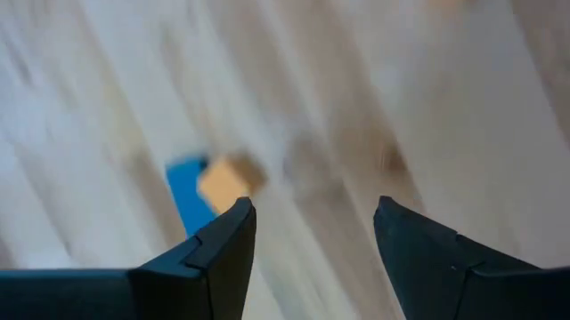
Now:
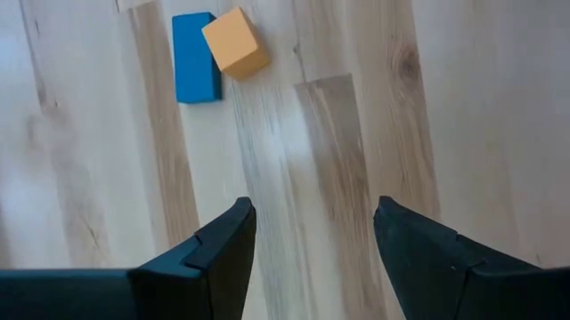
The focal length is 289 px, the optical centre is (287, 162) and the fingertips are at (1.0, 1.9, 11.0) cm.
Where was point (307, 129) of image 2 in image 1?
[311, 230]
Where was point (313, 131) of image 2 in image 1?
[316, 230]
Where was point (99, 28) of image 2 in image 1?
[101, 183]
